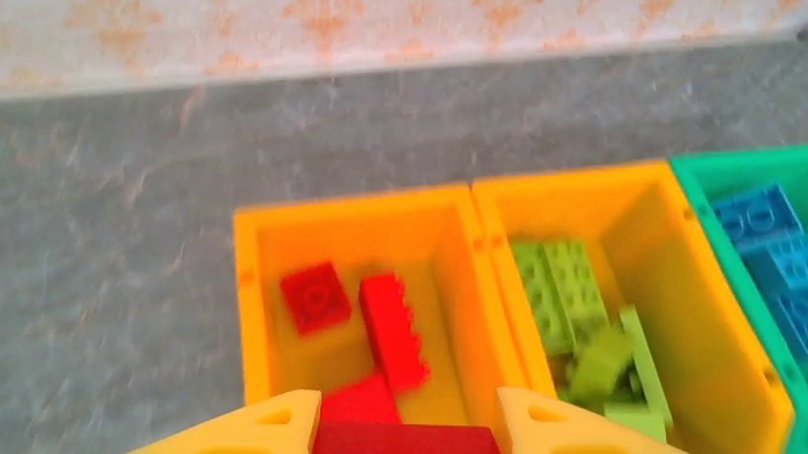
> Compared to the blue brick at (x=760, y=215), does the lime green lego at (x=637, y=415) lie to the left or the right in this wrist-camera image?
left
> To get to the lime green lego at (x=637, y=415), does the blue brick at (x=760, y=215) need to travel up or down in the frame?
down
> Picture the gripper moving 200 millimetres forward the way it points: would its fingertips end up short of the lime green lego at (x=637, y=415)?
Nope
